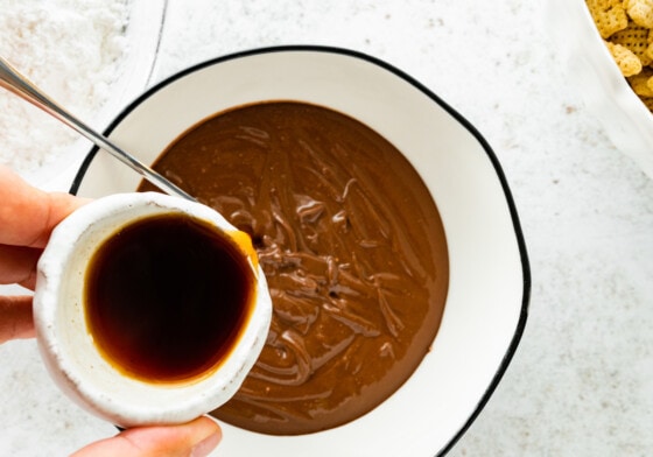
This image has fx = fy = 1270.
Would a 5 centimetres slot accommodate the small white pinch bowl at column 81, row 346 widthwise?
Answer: no
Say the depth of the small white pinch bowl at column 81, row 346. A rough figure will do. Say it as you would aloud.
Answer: forty-two centimetres
